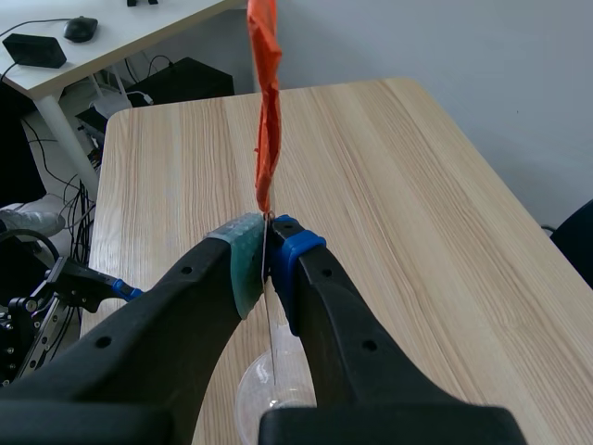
Tell me the distance between the camera and the spot at (110, 164). The z-distance from the camera to the spot at (110, 164) is 566 mm.
800 mm — is the spot at (41, 319) closer than that to the camera? Write 1 for yes and 0 for no. 1
Depth estimate for the spot at (437, 127), please. The depth of the spot at (437, 127) is 636 mm.
